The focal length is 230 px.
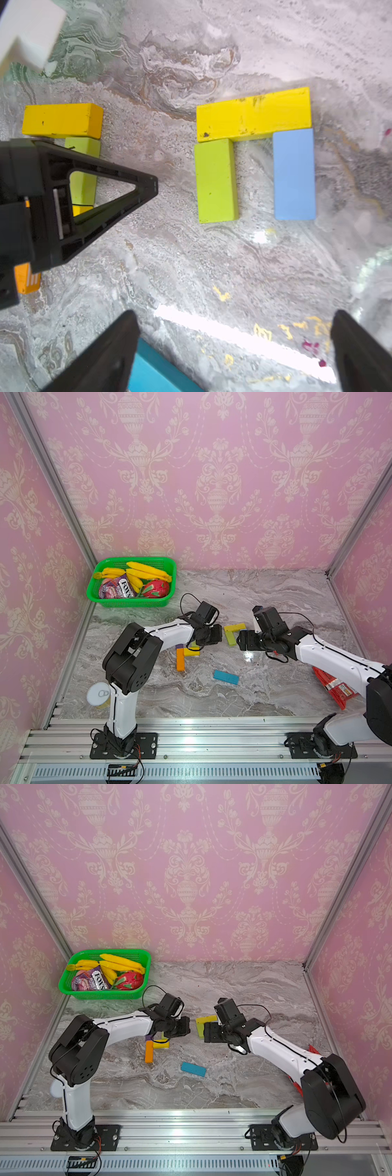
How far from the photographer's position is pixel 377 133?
0.15m

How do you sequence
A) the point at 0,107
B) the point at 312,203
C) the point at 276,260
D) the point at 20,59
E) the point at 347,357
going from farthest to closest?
the point at 0,107 → the point at 276,260 → the point at 312,203 → the point at 20,59 → the point at 347,357

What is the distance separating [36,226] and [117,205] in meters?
0.05

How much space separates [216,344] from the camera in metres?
0.19

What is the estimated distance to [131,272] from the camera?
0.23 m

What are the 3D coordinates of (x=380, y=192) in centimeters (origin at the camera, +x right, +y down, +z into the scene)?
(12.9, -0.2, 14.6)

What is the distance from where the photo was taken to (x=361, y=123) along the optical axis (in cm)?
15.3

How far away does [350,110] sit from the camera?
15.7 cm

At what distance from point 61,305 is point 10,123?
0.21 meters

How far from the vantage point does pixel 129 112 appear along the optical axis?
242 millimetres

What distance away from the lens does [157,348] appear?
0.706 feet

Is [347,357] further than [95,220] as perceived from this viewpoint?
No

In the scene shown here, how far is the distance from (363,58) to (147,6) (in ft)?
0.68

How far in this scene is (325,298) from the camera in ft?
0.52

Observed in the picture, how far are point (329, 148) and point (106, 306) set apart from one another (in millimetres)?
237

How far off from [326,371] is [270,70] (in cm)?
21.7

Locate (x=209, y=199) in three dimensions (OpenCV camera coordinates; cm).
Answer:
(1.2, 0.2, 18.5)

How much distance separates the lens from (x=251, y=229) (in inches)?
7.24

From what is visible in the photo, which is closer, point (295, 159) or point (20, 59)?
point (20, 59)

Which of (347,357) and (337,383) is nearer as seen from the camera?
(347,357)

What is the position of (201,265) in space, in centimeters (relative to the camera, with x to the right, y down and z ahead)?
(0.6, 5.4, 20.1)

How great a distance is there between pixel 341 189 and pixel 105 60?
25.6 centimetres

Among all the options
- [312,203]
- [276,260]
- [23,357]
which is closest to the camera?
[312,203]
